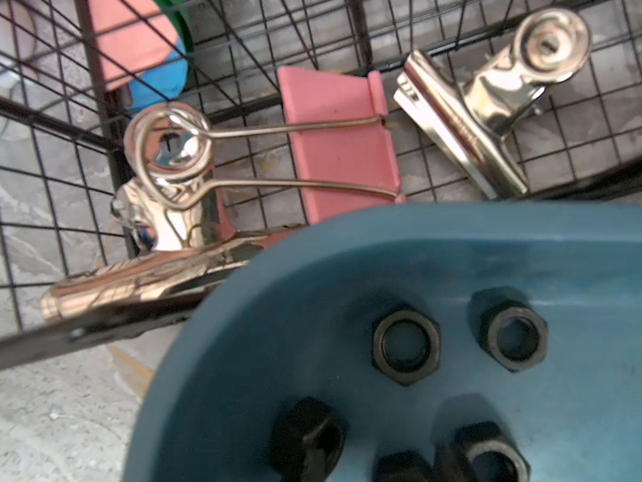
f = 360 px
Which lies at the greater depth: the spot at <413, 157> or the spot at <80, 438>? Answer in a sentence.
The spot at <80, 438> is the more distant one.

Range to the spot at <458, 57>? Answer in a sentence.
It's 4.4 inches away.

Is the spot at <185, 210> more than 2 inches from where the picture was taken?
Yes

